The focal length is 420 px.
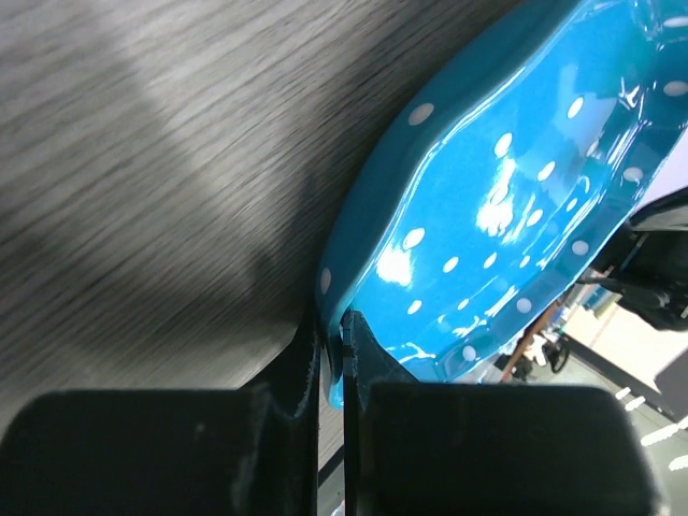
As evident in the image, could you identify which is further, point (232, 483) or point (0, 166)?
point (0, 166)

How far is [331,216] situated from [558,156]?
0.143 m

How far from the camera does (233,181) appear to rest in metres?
0.091

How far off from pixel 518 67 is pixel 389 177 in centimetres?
4.1

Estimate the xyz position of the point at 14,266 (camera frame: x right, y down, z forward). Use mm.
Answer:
(-53, 1, 66)

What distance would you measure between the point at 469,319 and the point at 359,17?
0.648ft

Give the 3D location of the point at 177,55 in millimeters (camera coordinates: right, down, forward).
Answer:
(-27, -33, 67)

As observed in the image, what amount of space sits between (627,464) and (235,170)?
0.266ft

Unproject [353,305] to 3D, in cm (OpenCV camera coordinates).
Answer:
(0.3, 1.7, 15.4)

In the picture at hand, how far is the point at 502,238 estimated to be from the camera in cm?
22.2

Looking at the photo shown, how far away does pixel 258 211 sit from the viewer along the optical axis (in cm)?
10.2

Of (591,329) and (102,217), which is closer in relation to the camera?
(102,217)

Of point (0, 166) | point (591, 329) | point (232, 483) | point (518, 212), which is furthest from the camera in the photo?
point (591, 329)

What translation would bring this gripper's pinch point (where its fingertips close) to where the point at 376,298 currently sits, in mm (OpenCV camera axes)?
(16, -3, 16)

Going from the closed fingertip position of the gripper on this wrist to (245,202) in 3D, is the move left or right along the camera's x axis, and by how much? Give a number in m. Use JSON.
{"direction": "left", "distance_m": 0.020}

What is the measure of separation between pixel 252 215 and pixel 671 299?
0.458 metres

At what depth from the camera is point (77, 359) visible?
0.086 meters

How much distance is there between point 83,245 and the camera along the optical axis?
0.073 m

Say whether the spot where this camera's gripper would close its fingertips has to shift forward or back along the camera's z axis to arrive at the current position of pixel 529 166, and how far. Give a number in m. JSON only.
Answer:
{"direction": "forward", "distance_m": 0.045}

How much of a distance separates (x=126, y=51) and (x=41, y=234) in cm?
3.2

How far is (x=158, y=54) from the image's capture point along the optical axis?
0.065 m

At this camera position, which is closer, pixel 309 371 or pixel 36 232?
pixel 36 232

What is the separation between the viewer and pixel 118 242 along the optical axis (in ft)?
0.256

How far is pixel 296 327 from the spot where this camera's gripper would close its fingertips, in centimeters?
1.5

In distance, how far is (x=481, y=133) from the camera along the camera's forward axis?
0.501 feet

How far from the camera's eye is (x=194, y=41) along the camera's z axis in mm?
68

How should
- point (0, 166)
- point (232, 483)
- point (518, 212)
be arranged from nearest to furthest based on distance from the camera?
point (232, 483) → point (0, 166) → point (518, 212)
